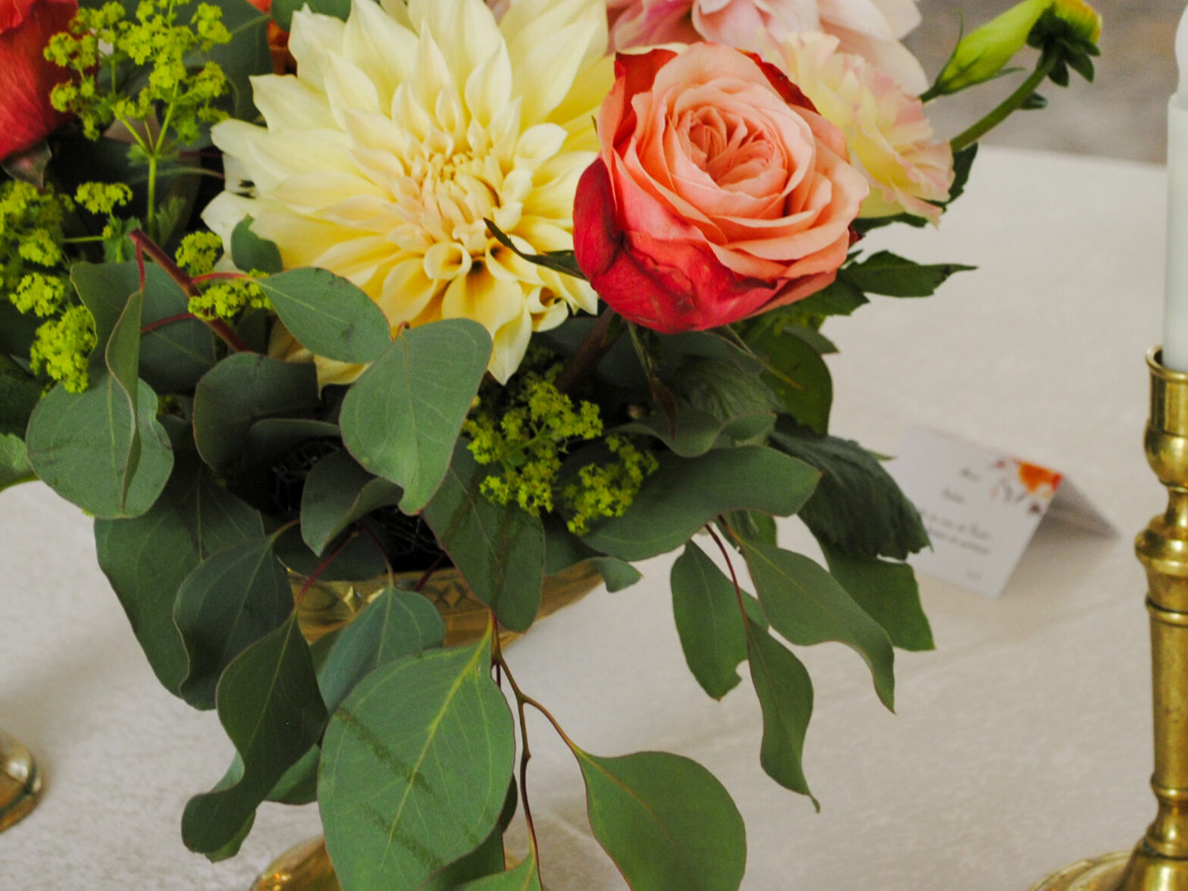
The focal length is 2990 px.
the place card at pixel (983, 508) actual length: 4.1 inches
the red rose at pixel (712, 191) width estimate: 3.2 inches
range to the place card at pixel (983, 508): 51.8 inches
